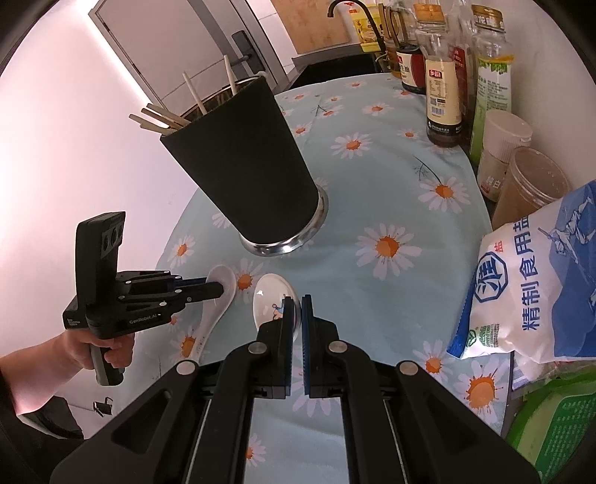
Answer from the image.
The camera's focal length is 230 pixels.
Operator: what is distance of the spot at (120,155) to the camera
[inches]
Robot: It's about 41 in away.
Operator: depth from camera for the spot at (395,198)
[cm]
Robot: The spot at (395,198) sits about 23 cm away.
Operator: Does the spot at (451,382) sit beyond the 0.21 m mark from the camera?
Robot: No
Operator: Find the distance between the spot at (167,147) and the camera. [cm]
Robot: 16 cm from the camera.
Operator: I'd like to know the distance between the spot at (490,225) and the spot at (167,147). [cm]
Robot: Somewhere around 31 cm.
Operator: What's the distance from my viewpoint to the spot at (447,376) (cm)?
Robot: It's roughly 12 cm from the lens.
